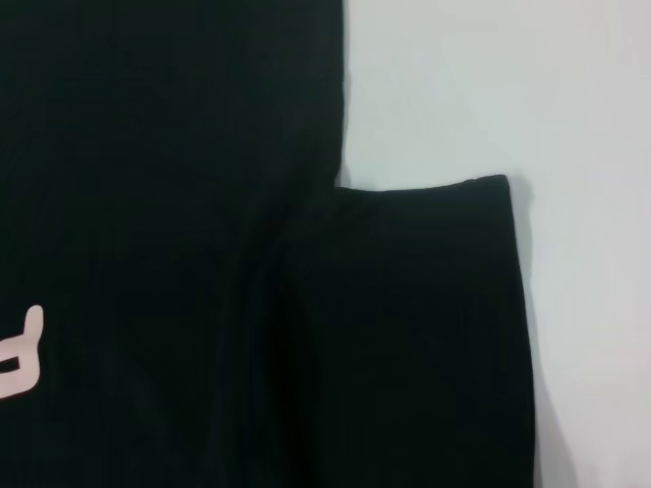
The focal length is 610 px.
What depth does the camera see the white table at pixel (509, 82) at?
~26.9 cm.

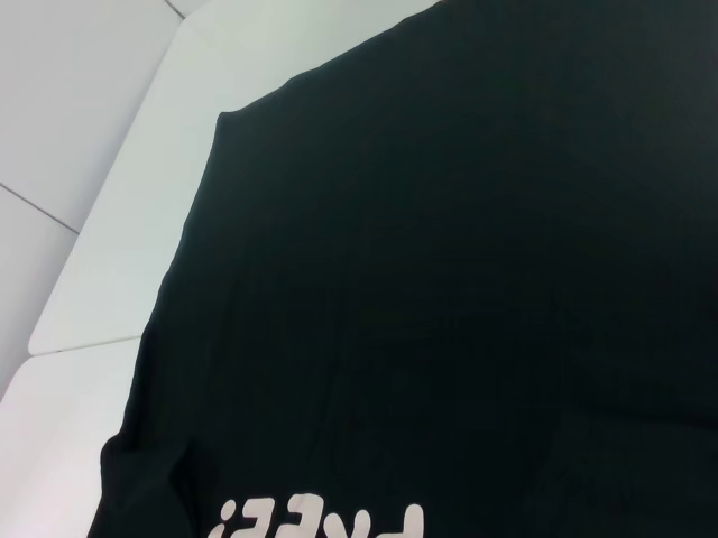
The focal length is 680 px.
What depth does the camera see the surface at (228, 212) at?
~67.1 cm.

